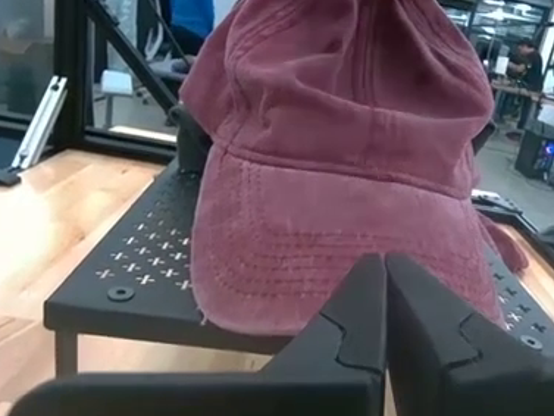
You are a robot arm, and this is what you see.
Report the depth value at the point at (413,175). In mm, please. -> 207
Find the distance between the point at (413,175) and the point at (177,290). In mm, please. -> 111
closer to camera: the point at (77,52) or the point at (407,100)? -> point at (407,100)
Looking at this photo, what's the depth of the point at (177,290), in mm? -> 199
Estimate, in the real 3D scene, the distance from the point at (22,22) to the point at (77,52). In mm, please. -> 1300
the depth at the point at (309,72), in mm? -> 218
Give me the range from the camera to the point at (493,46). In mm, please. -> 5192
